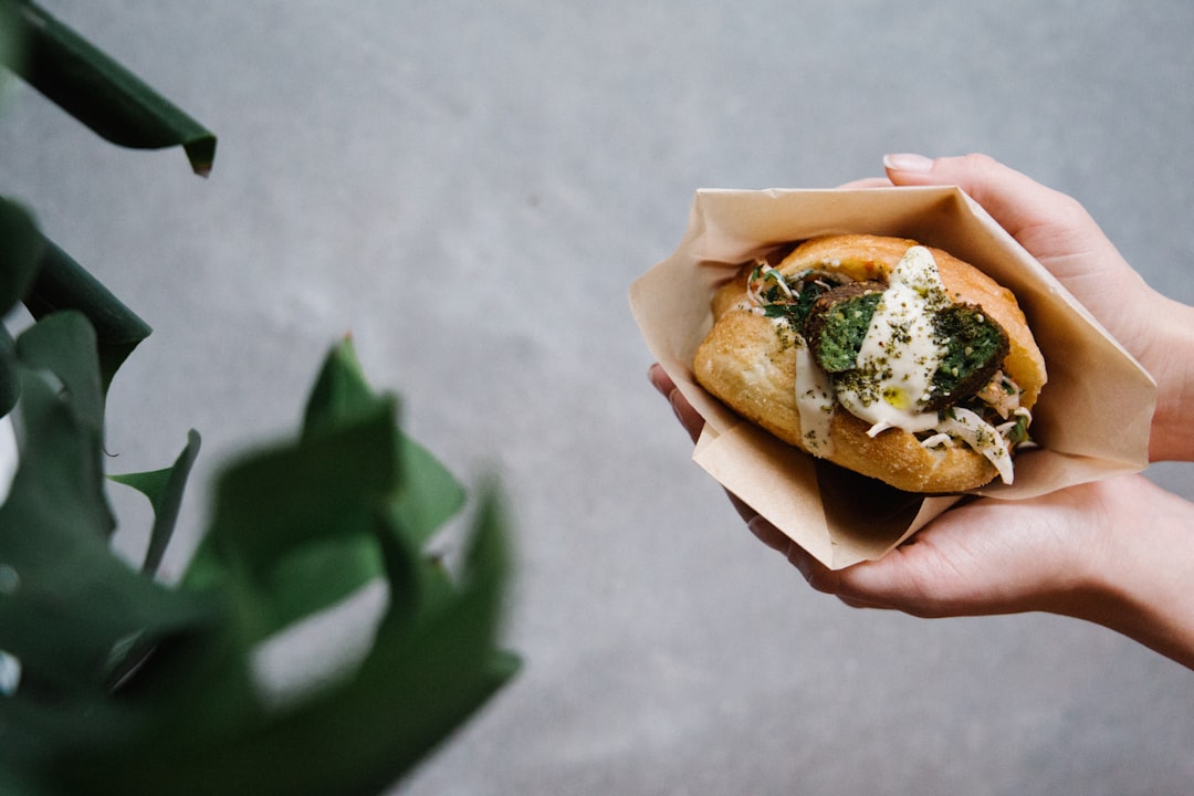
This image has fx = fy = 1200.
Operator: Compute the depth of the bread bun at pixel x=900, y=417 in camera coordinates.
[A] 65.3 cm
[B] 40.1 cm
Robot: [B]
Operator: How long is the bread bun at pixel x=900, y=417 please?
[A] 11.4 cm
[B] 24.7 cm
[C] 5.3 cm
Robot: [A]
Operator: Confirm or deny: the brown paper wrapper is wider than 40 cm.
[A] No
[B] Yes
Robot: [A]
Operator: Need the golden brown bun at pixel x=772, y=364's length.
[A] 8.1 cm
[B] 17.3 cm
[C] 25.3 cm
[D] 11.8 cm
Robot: [D]
